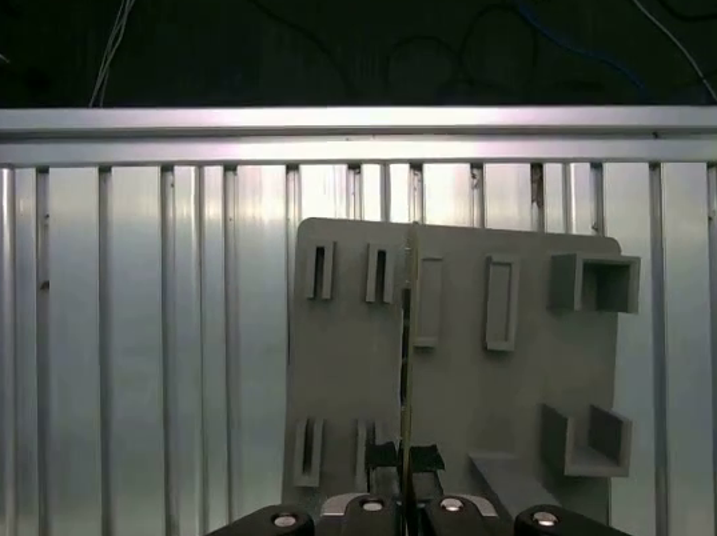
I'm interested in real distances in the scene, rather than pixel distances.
Any idea how far the spot at (588, 184) is from the spot at (10, 292)?
Answer: Approx. 38.0 centimetres.
What is the true 3D distance from the spot at (333, 520) to the spot at (430, 316)?
Answer: Approx. 22.0 centimetres.
Give me the range from the camera to the spot at (333, 520).
Answer: Approx. 11.2 centimetres.
Distance of the spot at (160, 155) from the lens?
Answer: Approx. 33.9 centimetres.
How far is the spot at (588, 184) from where the picture was taken?
Answer: Approx. 34.4 centimetres.
Not the pixel distance, the real one: how far is the spot at (525, 395) from the spot at (160, 155)?
Answer: Approx. 27.8 centimetres.
What's the distance from my viewpoint to the spot at (314, 296)?
Answer: Approx. 32.6 centimetres.
